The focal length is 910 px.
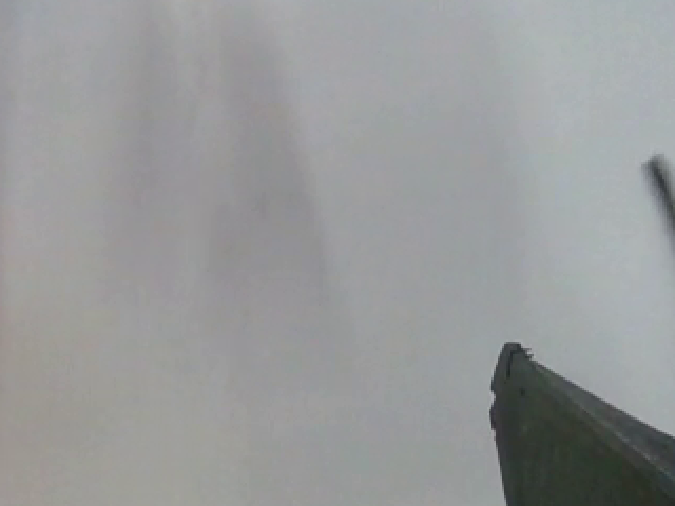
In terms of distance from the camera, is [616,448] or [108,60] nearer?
[616,448]

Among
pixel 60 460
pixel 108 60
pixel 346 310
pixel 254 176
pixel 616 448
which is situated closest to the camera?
pixel 616 448

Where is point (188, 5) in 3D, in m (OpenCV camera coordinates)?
(-0.064, -0.106, 0.387)

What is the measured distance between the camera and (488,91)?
35.8cm

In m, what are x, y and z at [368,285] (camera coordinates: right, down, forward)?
(0.010, 0.011, 0.315)

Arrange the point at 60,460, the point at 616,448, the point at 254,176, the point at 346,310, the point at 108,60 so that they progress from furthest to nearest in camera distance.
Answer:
the point at 108,60 > the point at 254,176 > the point at 346,310 > the point at 60,460 > the point at 616,448

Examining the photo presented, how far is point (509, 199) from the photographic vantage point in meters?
0.333

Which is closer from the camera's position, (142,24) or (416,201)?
(416,201)

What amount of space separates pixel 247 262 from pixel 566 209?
114 millimetres

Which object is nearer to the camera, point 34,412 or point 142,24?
point 34,412

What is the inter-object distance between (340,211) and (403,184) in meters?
0.026

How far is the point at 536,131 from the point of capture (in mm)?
348

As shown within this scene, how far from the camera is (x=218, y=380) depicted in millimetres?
298

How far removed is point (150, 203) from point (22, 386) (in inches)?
3.25

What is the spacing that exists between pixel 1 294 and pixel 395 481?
15.3cm

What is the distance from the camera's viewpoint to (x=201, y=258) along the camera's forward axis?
322 mm

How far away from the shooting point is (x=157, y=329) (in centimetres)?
30.8

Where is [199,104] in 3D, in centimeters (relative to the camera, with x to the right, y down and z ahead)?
(-5.5, -5.9, 35.8)

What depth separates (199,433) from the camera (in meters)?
0.288

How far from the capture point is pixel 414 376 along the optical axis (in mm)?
298

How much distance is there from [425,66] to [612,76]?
0.233 ft

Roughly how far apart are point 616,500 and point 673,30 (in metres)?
0.309

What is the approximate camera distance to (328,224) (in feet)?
1.076
